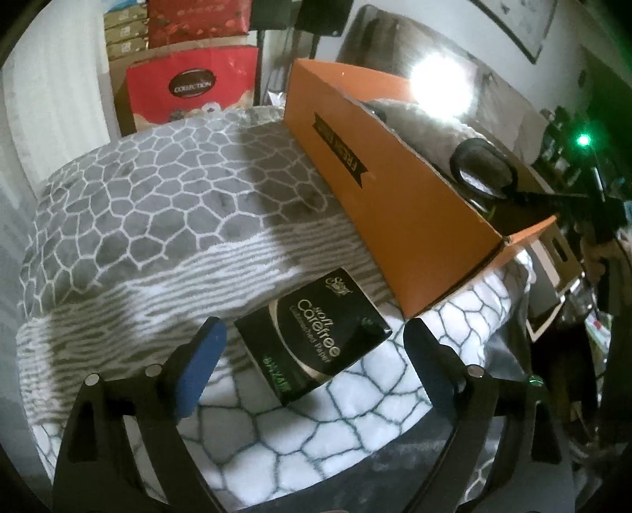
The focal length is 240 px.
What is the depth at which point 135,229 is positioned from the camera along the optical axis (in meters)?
0.164

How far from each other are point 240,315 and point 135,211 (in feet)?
0.458

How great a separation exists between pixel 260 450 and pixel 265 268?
11.9cm

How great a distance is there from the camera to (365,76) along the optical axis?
27.2 cm

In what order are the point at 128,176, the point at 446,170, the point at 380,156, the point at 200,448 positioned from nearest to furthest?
the point at 200,448
the point at 380,156
the point at 446,170
the point at 128,176

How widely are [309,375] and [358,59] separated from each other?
1.196 metres

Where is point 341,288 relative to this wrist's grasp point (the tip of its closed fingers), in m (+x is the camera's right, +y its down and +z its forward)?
(0.015, -0.016, 0.005)

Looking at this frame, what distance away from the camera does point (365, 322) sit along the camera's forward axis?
0.125 m

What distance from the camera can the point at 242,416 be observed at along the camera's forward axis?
0.110m

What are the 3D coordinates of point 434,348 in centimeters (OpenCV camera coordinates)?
(4.7, 3.7, 8.3)

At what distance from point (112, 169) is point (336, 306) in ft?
0.924

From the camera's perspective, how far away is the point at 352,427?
0.114m

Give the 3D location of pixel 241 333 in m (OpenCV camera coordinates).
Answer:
(-0.037, 0.040, 0.115)

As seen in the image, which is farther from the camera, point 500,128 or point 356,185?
point 500,128

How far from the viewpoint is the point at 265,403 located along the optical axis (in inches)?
4.59

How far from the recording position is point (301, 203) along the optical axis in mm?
211

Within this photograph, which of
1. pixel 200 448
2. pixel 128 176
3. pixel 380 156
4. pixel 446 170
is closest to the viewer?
pixel 200 448

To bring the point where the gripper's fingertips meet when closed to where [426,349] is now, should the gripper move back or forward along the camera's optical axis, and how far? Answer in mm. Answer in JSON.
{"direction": "back", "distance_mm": 46}

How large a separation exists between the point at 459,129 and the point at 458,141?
1.4 centimetres

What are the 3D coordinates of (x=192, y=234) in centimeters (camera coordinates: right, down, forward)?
(-9.4, -1.5, 17.2)

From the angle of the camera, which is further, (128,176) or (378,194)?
(128,176)

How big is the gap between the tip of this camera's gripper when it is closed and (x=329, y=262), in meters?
0.059

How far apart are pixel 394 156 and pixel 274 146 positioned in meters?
0.169

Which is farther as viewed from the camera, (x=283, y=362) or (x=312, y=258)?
(x=312, y=258)

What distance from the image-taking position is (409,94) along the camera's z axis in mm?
317

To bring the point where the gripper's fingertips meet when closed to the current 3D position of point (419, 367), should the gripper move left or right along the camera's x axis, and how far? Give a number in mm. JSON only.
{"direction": "right", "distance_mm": 45}

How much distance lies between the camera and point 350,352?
11.5cm
